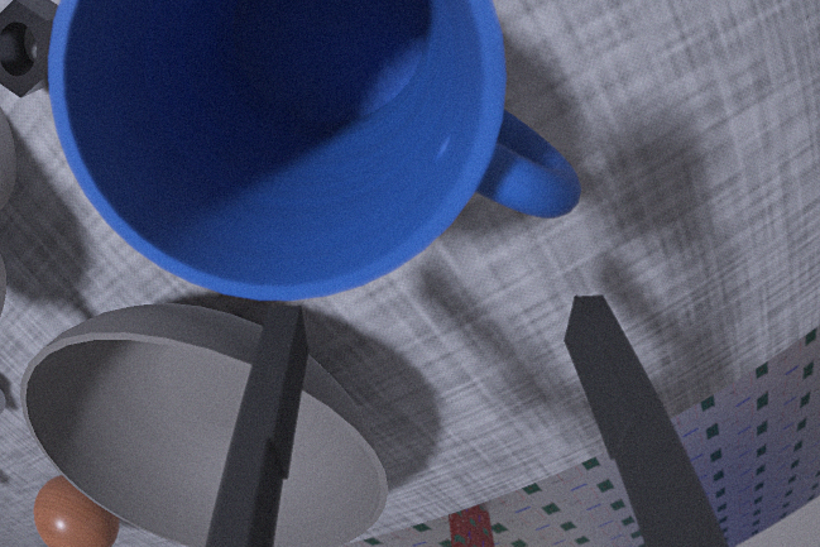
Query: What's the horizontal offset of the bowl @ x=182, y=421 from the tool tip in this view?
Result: Left by 0.127 m
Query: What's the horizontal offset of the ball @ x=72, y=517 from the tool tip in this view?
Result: Left by 0.226 m
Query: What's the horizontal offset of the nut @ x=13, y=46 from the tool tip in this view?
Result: Left by 0.154 m
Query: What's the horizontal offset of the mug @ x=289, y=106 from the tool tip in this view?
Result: Left by 0.045 m
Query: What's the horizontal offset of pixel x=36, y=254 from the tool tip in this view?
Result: Left by 0.181 m
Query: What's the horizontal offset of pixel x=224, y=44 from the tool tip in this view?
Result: Left by 0.062 m
